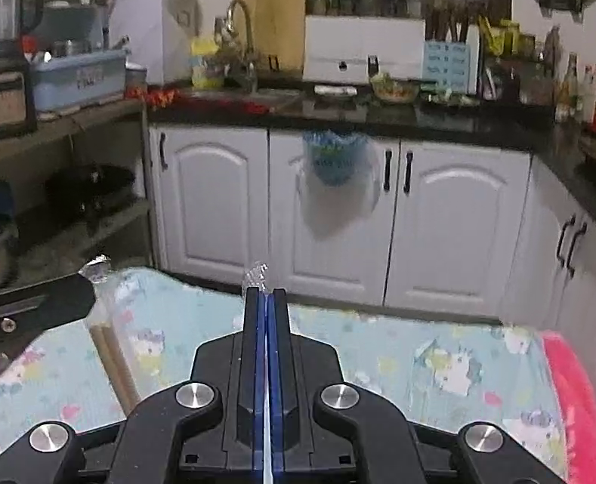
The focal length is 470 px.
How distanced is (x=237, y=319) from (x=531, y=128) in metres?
1.16

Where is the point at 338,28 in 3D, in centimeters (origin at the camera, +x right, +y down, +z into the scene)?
(17.5, -86.9, 175.7)

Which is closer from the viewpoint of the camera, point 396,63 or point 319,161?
point 319,161

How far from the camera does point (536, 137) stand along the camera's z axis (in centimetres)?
125.5

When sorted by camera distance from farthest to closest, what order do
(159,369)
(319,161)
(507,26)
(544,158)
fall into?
(507,26)
(319,161)
(544,158)
(159,369)

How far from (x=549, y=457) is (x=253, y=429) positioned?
530mm

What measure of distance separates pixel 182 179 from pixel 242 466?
156.7 cm

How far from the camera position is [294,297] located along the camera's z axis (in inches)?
65.81

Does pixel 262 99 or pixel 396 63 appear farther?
pixel 396 63

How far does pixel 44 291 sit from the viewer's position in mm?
155

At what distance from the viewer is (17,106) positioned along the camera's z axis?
936mm

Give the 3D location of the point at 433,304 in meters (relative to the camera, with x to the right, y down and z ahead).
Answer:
(0.464, 0.221, 1.544)

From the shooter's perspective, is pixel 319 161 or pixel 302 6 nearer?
pixel 319 161

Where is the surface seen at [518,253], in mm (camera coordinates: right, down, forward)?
(694, 50, 1346)

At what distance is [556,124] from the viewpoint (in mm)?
1433

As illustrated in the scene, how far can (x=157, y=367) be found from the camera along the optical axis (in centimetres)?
61.0

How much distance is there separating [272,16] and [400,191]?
94.2cm

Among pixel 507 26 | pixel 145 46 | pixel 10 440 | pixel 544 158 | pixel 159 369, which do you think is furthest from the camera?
pixel 145 46

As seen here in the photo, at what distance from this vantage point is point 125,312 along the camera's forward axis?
2.342 ft

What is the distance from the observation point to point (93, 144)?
1579mm

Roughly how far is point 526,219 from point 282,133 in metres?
0.80

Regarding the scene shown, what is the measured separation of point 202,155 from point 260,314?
1.46 m

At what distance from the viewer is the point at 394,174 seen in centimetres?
138.2
